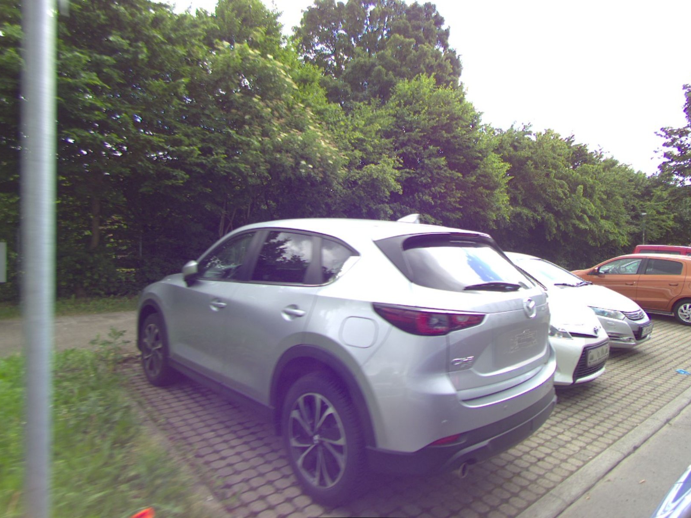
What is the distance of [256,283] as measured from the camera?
10.6 ft

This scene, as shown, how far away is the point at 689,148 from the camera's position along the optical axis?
17.0m

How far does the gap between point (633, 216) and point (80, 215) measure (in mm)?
33235

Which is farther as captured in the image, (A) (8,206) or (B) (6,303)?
(A) (8,206)

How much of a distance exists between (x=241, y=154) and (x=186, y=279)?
6081 millimetres

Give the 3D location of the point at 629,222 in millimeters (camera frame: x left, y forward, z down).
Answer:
(-19203, 28438, -2410)

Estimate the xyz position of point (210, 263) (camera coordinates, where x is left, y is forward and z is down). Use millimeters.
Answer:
(1229, 3963, 34)

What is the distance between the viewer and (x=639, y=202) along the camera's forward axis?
29004 mm

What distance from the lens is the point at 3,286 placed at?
31.7ft

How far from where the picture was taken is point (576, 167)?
24723mm

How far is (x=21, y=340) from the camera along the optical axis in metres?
5.66

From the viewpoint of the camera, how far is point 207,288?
3.64 meters

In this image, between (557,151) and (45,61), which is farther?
(557,151)

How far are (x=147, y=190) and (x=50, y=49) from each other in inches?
377

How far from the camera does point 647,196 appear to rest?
1208 inches

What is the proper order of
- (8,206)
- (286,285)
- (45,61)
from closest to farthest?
(45,61)
(286,285)
(8,206)

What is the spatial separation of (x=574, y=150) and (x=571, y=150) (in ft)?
0.52

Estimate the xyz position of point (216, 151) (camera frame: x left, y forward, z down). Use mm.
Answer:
(2803, 9383, -2244)

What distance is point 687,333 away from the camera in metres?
7.88

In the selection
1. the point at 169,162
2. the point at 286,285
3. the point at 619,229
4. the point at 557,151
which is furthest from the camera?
the point at 619,229

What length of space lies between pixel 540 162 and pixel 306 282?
21.4 metres

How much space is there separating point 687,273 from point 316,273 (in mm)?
9915
